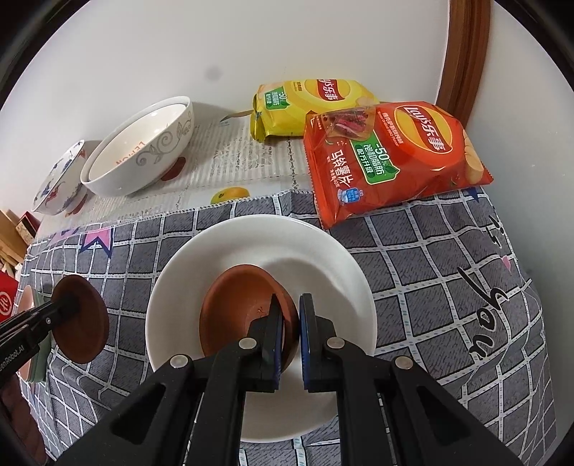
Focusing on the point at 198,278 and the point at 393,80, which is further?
the point at 393,80

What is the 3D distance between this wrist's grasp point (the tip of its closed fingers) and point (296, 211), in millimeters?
87

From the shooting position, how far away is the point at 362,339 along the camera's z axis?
0.093 meters

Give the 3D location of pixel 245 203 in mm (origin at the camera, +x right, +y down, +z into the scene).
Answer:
(-42, -37, 196)

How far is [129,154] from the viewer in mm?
279

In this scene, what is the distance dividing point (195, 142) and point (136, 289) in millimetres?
229

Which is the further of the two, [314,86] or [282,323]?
[314,86]

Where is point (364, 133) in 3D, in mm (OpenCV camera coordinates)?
(61, -92, 160)

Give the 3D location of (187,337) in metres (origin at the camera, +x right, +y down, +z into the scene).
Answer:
(-0.064, 0.058, 0.116)

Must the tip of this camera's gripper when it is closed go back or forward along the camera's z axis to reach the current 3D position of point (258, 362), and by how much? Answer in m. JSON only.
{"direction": "back", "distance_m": 0.057}

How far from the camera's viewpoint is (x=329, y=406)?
8.1 centimetres

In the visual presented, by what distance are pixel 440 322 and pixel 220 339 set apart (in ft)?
0.501

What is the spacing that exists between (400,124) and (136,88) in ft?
1.329

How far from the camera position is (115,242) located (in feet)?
0.660

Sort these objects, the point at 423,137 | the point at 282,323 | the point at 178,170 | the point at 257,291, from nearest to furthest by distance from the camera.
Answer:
the point at 282,323 < the point at 257,291 < the point at 423,137 < the point at 178,170

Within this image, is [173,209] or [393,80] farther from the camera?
[393,80]

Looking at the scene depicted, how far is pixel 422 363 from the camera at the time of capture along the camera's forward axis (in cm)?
11.4

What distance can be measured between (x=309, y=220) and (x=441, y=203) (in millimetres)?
142

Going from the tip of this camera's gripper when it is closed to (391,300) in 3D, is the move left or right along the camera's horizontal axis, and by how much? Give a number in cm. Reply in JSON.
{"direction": "right", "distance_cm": 7.2}

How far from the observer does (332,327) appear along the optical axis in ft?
0.296

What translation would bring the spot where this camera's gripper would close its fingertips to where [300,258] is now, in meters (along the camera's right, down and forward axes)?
(0.004, -0.028, 0.002)

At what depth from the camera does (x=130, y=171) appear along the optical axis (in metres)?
0.187

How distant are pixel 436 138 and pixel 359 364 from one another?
0.644 feet

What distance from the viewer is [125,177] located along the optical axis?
19.0 cm

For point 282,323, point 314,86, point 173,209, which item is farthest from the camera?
point 314,86

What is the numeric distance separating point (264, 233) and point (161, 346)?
0.300 ft

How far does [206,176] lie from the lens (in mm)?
241
